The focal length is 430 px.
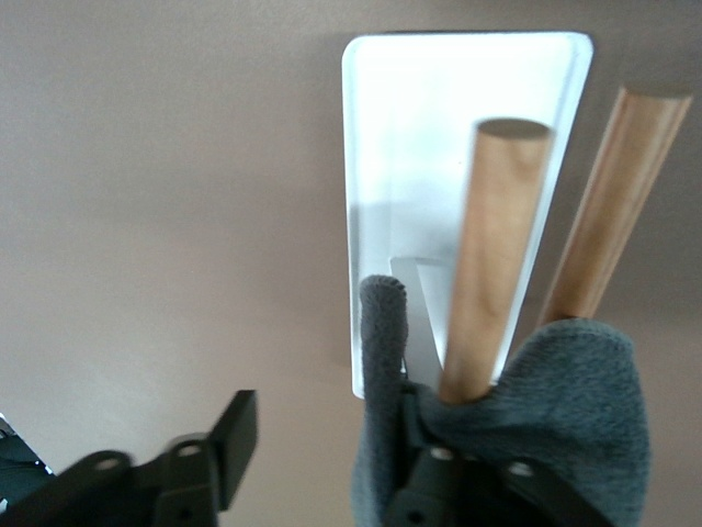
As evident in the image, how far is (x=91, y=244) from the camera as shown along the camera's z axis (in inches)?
12.84

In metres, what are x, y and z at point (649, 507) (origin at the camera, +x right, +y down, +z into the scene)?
(0.251, 0.204, 0.359)

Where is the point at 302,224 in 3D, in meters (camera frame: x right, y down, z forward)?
(-0.033, -0.028, 0.270)

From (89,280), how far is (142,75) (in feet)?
0.643

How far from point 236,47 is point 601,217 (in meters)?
0.187

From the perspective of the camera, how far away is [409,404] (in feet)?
0.471

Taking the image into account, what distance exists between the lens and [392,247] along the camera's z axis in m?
0.263

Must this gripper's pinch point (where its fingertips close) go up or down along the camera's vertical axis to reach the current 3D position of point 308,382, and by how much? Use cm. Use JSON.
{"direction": "down", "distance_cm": 3.6}

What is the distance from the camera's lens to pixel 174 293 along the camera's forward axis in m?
0.338

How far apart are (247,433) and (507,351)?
201mm

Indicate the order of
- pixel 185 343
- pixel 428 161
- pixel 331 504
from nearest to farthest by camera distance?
pixel 428 161
pixel 185 343
pixel 331 504

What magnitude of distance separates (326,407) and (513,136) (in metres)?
0.325

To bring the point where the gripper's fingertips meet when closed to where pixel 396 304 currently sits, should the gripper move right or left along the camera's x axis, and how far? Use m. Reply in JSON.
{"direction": "right", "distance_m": 0.023}

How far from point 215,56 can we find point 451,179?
139 mm

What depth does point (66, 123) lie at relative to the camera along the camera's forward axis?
0.265 m

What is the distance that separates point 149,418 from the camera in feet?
1.554

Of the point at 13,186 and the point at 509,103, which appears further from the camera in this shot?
the point at 13,186

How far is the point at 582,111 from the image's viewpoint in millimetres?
195

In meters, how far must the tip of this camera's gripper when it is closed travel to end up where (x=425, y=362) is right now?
0.048

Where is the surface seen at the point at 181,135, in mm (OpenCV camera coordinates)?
(-103, -79, 252)

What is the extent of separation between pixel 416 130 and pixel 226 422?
0.162 metres

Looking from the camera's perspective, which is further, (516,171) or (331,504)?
(331,504)

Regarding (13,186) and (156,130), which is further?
(13,186)

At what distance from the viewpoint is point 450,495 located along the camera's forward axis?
95 millimetres

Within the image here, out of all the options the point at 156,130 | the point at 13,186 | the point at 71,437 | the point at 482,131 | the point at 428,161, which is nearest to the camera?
the point at 482,131

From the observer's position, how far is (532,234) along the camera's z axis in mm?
236

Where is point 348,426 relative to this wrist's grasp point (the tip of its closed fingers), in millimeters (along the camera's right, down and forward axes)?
(5, 84, 228)
